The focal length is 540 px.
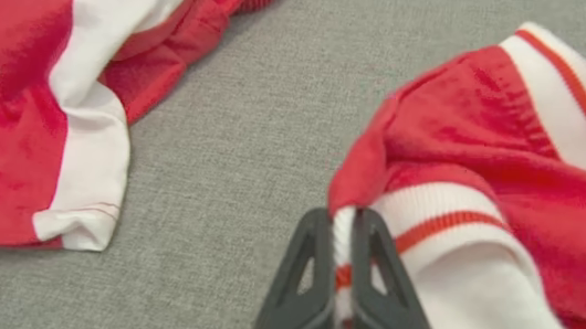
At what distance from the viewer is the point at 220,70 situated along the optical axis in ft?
0.828

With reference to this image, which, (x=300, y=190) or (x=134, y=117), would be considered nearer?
(x=300, y=190)

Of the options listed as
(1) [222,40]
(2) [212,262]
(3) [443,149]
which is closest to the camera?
(3) [443,149]

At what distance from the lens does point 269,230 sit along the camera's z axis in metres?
0.184

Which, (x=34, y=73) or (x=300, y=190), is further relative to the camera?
(x=34, y=73)

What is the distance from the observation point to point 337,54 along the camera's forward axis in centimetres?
25.5

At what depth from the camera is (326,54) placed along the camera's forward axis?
0.256 metres

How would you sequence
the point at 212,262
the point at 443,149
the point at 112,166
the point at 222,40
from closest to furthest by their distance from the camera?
the point at 443,149
the point at 212,262
the point at 112,166
the point at 222,40

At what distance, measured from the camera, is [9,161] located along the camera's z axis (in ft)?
0.676

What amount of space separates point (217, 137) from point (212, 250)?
5.5cm

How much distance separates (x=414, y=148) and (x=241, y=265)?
8.3 cm

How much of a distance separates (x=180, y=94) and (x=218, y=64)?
0.084ft

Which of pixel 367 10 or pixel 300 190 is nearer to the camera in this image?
pixel 300 190

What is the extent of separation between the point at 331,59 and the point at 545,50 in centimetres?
13.3

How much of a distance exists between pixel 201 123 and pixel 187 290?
0.080 meters

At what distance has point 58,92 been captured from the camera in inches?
8.38

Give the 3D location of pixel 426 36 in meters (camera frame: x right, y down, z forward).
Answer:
(0.065, -0.062, 0.264)

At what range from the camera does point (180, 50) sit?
0.244m

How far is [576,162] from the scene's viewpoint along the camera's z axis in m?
0.129

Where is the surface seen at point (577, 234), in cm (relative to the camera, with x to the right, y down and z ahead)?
(6.6, 1.6, 12.0)

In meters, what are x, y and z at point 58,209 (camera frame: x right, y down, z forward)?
(-0.081, 0.016, 0.191)

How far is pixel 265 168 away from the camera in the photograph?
20.5 cm

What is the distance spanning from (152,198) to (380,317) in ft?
0.455
